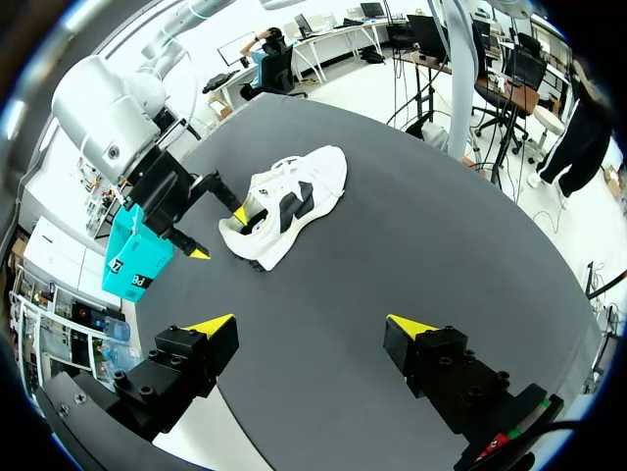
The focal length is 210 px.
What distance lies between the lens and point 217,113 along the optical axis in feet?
6.736

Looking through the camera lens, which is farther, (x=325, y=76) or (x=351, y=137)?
(x=325, y=76)

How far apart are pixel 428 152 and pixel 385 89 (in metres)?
2.272

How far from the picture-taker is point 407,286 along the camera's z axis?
282 mm

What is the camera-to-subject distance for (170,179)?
19.9 cm

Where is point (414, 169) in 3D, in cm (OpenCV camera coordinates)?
(20.9, -14.4, 36.4)

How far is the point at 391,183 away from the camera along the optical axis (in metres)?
0.369

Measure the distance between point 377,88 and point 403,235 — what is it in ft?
8.245

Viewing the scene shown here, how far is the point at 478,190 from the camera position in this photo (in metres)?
0.294

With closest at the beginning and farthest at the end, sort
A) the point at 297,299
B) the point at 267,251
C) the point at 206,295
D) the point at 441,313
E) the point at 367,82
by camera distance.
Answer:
the point at 441,313 → the point at 297,299 → the point at 267,251 → the point at 206,295 → the point at 367,82

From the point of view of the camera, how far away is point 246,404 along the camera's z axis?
271mm

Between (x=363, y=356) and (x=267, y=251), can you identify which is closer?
(x=363, y=356)

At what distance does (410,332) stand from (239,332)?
34.4 centimetres

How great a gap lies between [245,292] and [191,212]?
1.265 feet

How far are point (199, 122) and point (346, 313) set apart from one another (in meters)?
3.386

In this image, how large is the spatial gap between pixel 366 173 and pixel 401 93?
2.220m

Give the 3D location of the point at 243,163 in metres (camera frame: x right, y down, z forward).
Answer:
(-0.213, -0.240, 0.589)

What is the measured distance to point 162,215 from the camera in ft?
0.608

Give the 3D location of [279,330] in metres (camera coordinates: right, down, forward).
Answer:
(-0.054, 0.150, 0.321)

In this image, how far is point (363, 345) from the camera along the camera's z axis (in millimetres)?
266

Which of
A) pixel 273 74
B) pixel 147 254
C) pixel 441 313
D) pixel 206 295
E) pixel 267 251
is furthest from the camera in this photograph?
pixel 273 74

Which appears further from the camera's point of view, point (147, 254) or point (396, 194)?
point (147, 254)

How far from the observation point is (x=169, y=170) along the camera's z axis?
19.8 cm
